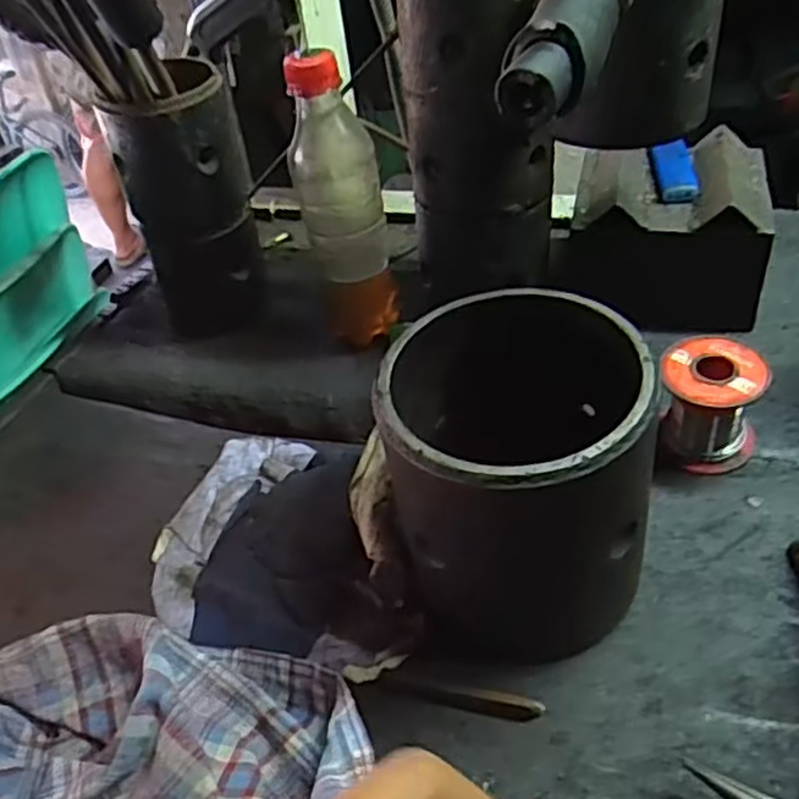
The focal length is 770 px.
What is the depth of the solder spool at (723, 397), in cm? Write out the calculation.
Edge pixels: (716, 336), (716, 474)
True span ≈ 7.4 cm
Span in pixels = 474 - 336 = 138 px
Distance from the camera = focal length × true span / span in pixels = 770 × 7.4 / 138 = 41.3 cm
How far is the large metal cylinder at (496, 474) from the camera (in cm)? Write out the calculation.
Edge pixels: (519, 288), (519, 662)
True span ≈ 16.6 cm
Span in pixels = 662 - 288 = 374 px
Distance from the camera = focal length × true span / span in pixels = 770 × 16.6 / 374 = 34.2 cm
